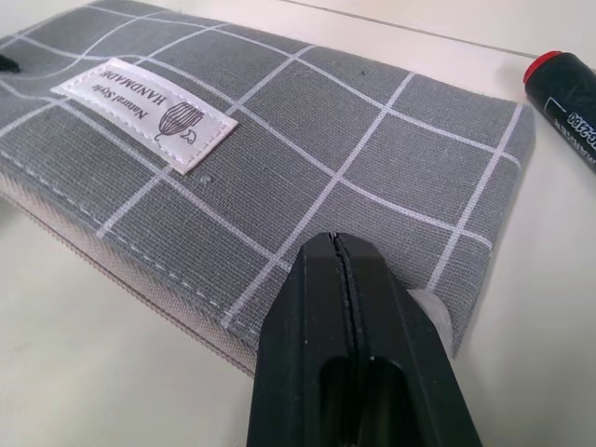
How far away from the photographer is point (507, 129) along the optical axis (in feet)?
0.414

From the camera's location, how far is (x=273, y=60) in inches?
5.21

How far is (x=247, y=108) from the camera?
0.390ft

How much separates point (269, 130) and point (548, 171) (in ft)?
0.320

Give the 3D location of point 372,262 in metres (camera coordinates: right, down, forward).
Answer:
(0.017, 0.008, 0.078)

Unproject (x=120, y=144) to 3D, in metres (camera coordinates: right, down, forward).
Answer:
(-0.048, -0.022, 0.102)

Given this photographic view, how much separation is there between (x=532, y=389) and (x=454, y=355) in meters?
0.018

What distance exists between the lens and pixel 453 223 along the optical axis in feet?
0.334

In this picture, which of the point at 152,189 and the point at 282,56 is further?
the point at 282,56

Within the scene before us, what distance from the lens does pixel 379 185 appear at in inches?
4.35

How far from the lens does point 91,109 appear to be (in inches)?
4.22

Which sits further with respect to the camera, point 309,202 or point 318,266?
point 309,202

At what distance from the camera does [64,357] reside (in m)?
0.100

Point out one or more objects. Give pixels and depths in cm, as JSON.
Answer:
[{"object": "grid pouch", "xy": [279, 140], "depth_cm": 11.4}]

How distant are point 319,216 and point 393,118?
48mm

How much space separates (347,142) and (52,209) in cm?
8.5

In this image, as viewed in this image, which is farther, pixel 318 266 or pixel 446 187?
pixel 446 187

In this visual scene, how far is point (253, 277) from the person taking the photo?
3.52 inches
